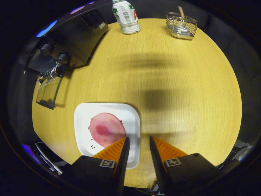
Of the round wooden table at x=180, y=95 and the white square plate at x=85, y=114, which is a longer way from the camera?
white square plate
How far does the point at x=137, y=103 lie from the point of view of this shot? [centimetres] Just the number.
17.2
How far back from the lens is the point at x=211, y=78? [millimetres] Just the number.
136
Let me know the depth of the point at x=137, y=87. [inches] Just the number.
7.0
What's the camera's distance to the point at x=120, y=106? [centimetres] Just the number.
17.2
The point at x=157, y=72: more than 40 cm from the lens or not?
No
